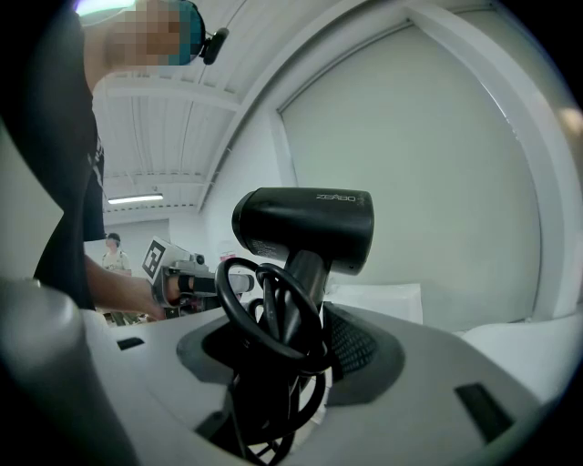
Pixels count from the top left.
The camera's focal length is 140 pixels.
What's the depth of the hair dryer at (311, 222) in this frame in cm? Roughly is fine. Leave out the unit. 10
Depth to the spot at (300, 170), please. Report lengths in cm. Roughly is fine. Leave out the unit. 108
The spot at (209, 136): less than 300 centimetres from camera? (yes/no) Yes.
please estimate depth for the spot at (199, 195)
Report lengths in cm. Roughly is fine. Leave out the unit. 292
